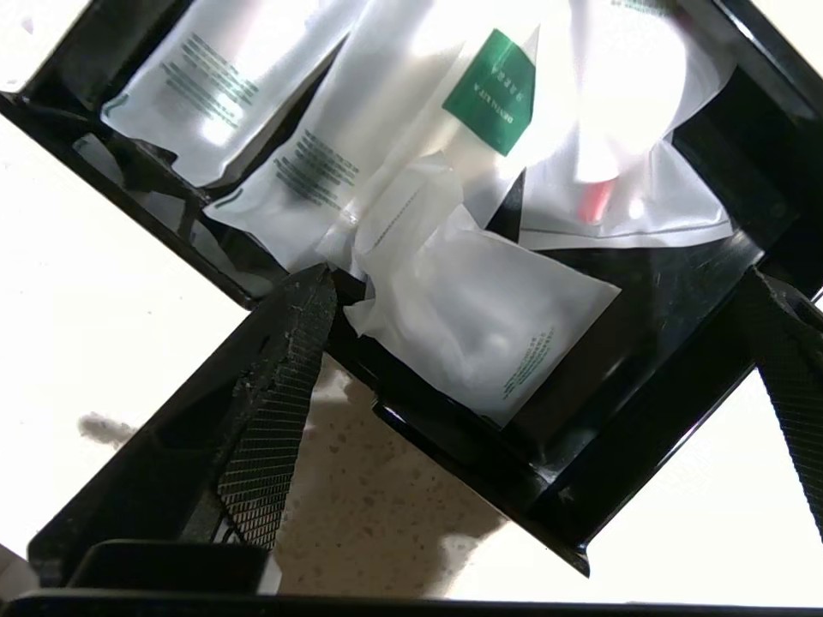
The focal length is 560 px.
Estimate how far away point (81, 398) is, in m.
0.201
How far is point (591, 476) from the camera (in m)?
0.197
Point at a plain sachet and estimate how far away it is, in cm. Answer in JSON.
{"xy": [474, 326], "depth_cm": 17.7}
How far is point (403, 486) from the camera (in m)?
0.217
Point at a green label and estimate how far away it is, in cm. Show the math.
Pixel: (492, 90)
Endpoints: (473, 132), (526, 53)
Size in the image = sqrt((526 - 473)^2 + (132 - 53)^2) = 95 px
Physical size ≈ 2.9 cm
Distance = focal length * physical size / size in the image = 560 * 2.9 / 95 = 17.1 cm
